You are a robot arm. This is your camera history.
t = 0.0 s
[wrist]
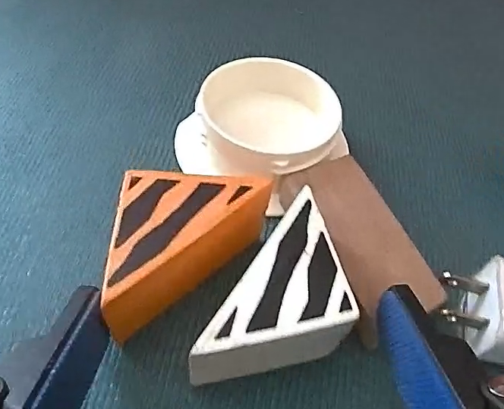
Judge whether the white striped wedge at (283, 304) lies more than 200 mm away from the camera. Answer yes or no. No
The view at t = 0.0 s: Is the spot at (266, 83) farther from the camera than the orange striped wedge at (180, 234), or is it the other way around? spot at (266, 83)
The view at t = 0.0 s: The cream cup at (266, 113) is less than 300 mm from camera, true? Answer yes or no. Yes
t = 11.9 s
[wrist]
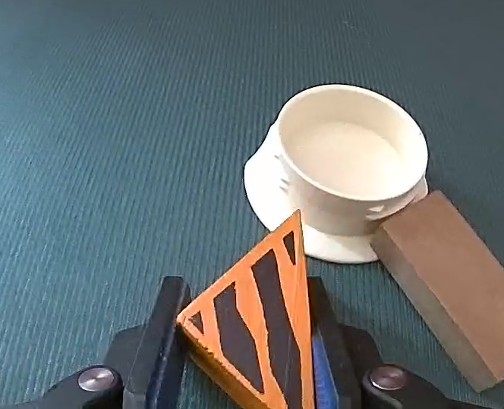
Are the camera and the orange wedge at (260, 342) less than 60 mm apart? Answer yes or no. No
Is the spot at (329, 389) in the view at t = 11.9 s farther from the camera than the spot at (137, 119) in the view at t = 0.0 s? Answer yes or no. No
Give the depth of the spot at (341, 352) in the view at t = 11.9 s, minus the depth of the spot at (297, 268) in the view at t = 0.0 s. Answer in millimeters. -23
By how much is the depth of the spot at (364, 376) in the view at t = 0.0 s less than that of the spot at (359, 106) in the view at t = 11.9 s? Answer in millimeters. 25
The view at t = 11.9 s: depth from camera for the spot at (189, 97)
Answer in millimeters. 185
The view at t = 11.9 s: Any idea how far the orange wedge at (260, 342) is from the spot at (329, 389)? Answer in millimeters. 21
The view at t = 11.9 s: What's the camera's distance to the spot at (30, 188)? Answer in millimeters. 153
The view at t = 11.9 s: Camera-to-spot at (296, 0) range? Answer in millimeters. 236
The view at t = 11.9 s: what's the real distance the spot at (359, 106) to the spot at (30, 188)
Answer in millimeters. 118
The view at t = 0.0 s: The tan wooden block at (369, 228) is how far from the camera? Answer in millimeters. 142
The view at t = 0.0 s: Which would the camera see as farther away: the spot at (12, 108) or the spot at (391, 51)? spot at (391, 51)
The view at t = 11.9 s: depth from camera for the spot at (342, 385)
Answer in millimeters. 81
